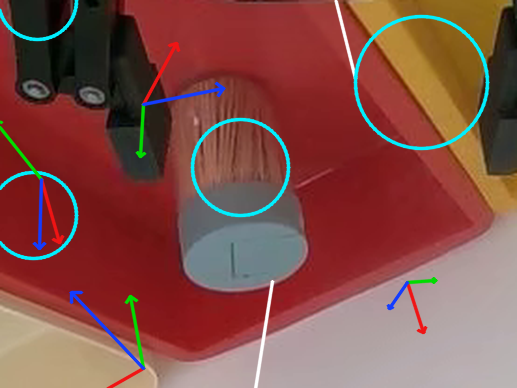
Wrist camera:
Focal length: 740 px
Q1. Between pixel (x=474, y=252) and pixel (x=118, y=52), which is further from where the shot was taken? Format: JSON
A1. {"answer": "pixel (x=474, y=252)"}

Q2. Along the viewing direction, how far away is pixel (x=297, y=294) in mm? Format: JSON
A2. {"answer_mm": 379}

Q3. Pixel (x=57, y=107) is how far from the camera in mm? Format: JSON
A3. {"answer_mm": 341}

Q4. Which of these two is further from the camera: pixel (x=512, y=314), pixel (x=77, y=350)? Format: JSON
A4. {"answer": "pixel (x=77, y=350)"}

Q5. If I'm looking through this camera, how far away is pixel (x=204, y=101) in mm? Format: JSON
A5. {"answer_mm": 330}

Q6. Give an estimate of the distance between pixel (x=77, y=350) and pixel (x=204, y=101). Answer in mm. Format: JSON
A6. {"answer_mm": 204}

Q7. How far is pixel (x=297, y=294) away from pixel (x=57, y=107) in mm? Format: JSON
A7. {"answer_mm": 147}

